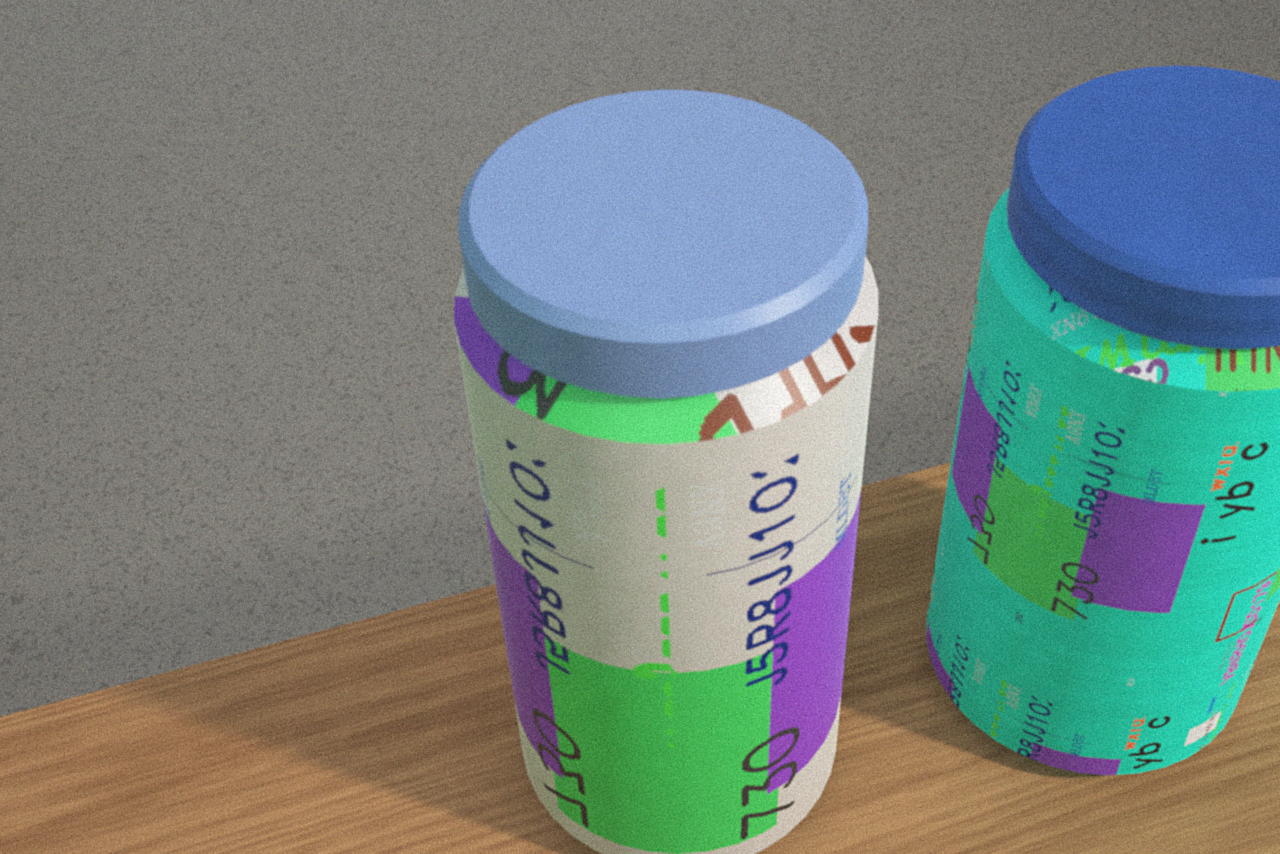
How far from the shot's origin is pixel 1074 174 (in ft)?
0.87

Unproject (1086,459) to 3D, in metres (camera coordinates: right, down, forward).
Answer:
(0.080, 0.006, 0.276)

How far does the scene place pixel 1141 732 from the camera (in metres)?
0.33

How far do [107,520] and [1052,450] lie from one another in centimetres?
151.3

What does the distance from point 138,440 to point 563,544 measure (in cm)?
157.3

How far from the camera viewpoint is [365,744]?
35.6 cm

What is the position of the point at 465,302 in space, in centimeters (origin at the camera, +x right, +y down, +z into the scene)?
(-2.9, -2.1, 25.6)

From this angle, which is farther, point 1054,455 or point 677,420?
point 1054,455

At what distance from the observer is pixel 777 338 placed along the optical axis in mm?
229

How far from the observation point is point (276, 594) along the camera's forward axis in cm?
156.6

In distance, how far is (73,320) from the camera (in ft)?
6.18

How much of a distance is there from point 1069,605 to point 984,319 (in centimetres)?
6.0

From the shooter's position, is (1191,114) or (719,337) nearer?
(719,337)

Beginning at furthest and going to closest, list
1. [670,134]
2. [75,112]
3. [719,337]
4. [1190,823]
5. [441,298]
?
[75,112] → [441,298] → [1190,823] → [670,134] → [719,337]

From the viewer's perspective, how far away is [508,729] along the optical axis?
1.174ft

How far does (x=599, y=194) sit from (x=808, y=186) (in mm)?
33

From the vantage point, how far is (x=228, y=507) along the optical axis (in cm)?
165.4

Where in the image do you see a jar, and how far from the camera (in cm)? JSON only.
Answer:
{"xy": [1119, 427], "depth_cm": 26.7}
